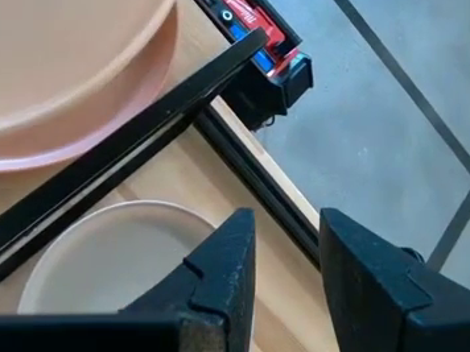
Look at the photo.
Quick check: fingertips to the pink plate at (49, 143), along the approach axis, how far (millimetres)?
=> 110
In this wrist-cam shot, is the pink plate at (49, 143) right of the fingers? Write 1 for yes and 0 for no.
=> 0
